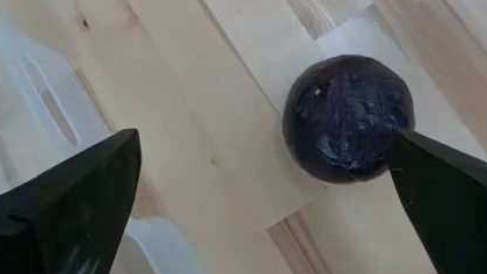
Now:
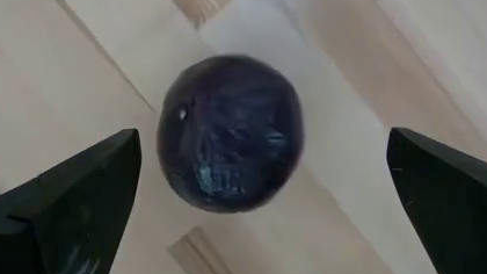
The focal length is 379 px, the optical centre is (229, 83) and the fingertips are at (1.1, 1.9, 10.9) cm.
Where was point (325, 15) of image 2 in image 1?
[426, 40]
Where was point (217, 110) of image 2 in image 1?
[350, 89]
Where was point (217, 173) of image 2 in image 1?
[346, 142]
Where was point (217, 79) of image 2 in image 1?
[348, 67]
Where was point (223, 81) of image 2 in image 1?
[354, 69]
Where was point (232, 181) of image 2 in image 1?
[358, 150]
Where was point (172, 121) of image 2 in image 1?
[306, 99]
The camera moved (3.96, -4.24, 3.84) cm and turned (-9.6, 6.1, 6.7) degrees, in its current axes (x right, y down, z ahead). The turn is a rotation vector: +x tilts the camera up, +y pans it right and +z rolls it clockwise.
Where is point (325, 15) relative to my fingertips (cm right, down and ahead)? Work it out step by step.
Same point in image 1: (426, 40)
Lens distortion: small
Without the rotation = (426, 40) rotated by (9.6, -6.1, -6.7) degrees = (374, -43)
Shift in y = -43 - 15 = -58 px
Pixels from centre = -43 - 83 = -126 px
Depth = (focal length × move down - pixels from centre × move ahead) / shift = (379 × (-4.24) - (-126) × 3.84) / (-58) = (-1606.96 - (-483.84)) / (-58) = -1123.12 / (-58) = 19.4 cm
Right of the camera = (x - centre x) × depth / focal length = (325 - 229) × 19.4 / 379 = 4.9 cm
Down from the camera = (y - centre y) × depth / focal length = (15 - 83) × 19.4 / 379 = -3.5 cm
From the fingertips = (right, down, depth) - fingertips = (4.9, -3.5, 19.4) - (1.1, 1.9, 10.9) = (3.8, -5.4, 8.5) cm
If I closed now, would that point be between the fingertips? no
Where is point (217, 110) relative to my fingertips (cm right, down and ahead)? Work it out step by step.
Same point in image 1: (350, 89)
Lens distortion: small
Without the rotation = (350, 89) rotated by (9.6, -6.1, -6.7) degrees = (304, 14)
Shift in y = 14 - 110 = -96 px
Pixels from centre = 14 - 83 = -69 px
Depth = (focal length × move down - pixels from centre × move ahead) / shift = (379 × (-4.24) - (-69) × 3.84) / (-96) = (-1606.96 - (-264.96)) / (-96) = -1342 / (-96) = 14.0 cm
Right of the camera = (x - centre x) × depth / focal length = (217 - 229) × 14.0 / 379 = -0.4 cm
Down from the camera = (y - centre y) × depth / focal length = (110 - 83) × 14.0 / 379 = 1.0 cm
From the fingertips = (right, down, depth) - fingertips = (-0.4, 1.0, 14.0) - (1.1, 1.9, 10.9) = (-1.5, -0.9, 3.1) cm
If I closed now, would that point be between the fingertips? no
